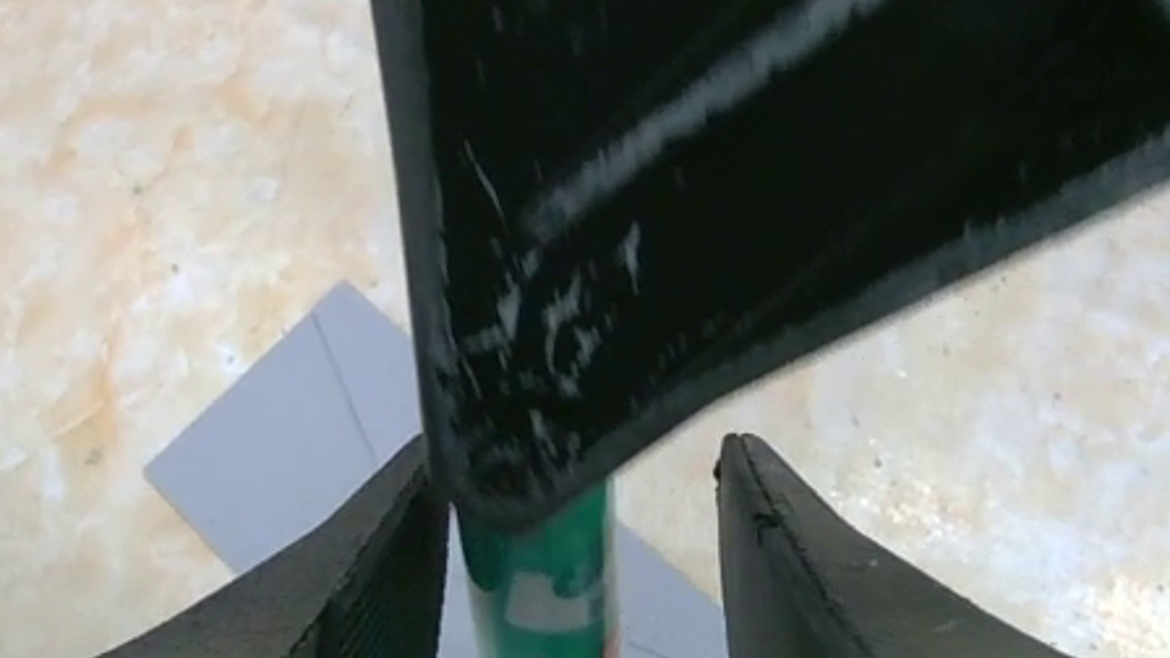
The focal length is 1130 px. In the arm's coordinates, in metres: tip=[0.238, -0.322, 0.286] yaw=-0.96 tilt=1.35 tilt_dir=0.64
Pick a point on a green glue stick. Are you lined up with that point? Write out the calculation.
Green glue stick: at (539, 567)
Spot straight below the gripper: (584, 465)
Offset right in the image ≈ -0.002 m
Offset up in the image ≈ -0.019 m
Image right, in the arm's axes = (cos(yaw), sin(yaw)) = (cos(-0.96), sin(-0.96)) = (0.574, -0.819)
Image up, in the arm's axes = (-sin(yaw), cos(yaw)) = (0.819, 0.574)
Move = offset right × image right + offset up × image up = -0.002 × (0.574, -0.819) + (-0.019) × (0.819, 0.574) = (-0.017, -0.009) m
New position = tip + move = (0.238, -0.322) + (-0.017, -0.009) = (0.221, -0.331) m
Distance to move = √((-0.017)² + (-0.009)²) = 0.019 m
Lined up (within 0.02 m)? 0.019 < 0.02, so yes
